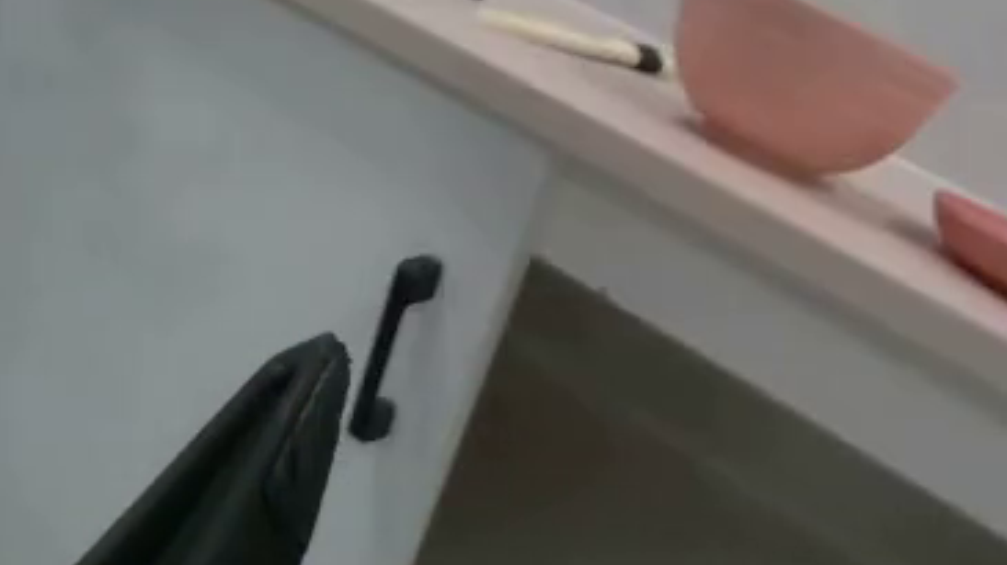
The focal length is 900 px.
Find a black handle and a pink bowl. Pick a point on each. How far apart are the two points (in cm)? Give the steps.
Black handle: at (415, 279), depth ≈ 41.3 cm
Pink bowl: at (809, 92), depth ≈ 39.9 cm
Difference in the image plane ≈ 19.8 cm
Depth difference = 41.3 − 39.9 = 1.4 cm
Straight-line distance = √(difference in the image plane² + depth difference²) = √(19.8² + 1.4²) = 19.8 cm
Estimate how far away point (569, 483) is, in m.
0.748
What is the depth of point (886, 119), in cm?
40.4
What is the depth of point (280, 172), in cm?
46.7
